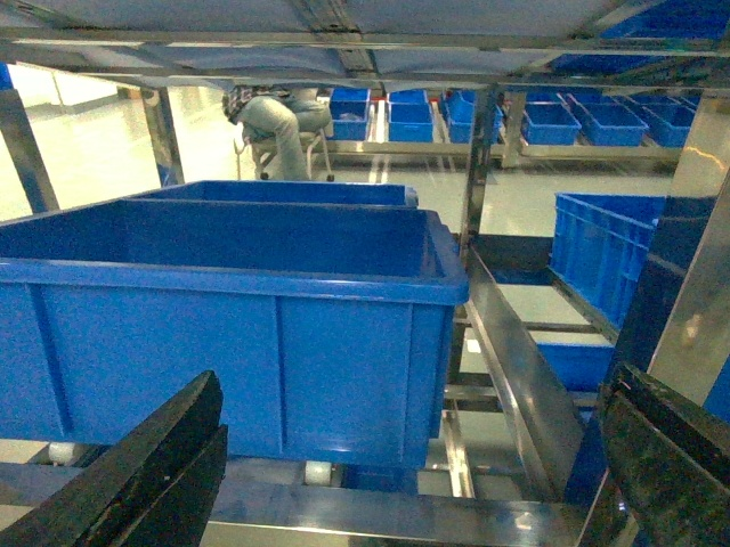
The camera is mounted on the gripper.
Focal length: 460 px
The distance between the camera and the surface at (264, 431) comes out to 38cm.
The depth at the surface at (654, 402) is 9cm.
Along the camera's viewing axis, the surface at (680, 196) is 23cm out.
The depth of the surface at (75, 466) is 39cm.
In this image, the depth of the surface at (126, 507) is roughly 7cm.
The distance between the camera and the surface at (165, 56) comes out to 55cm.
